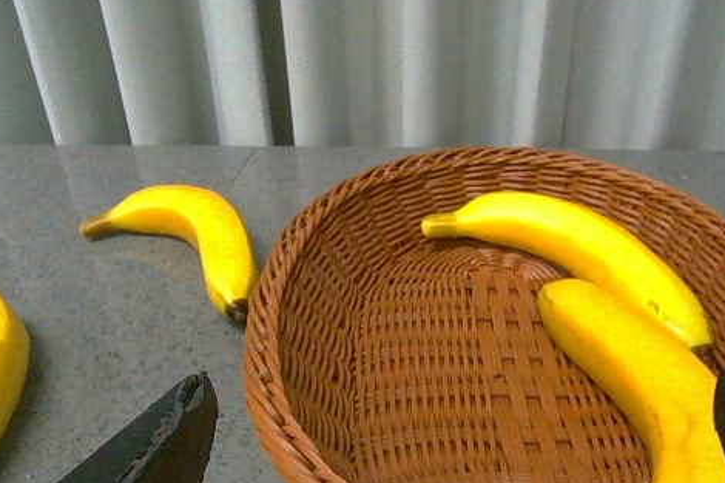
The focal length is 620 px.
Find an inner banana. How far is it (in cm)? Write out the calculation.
Location: (580, 250)
Opposite edges: (467, 205), (701, 304)
Apparent size = √((701 - 467)² + (304 - 205)²) = 254 px
Physical size ≈ 15.8 cm
Depth = focal length · physical size / apparent size = 620 · 15.8 / 254 = 38.6 cm
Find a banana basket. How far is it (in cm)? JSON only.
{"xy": [318, 378], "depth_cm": 29.3}
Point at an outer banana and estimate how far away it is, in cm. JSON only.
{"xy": [656, 442], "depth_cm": 24.5}
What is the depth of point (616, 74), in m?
0.637
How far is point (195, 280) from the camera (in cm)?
41.7
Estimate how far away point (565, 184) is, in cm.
42.1
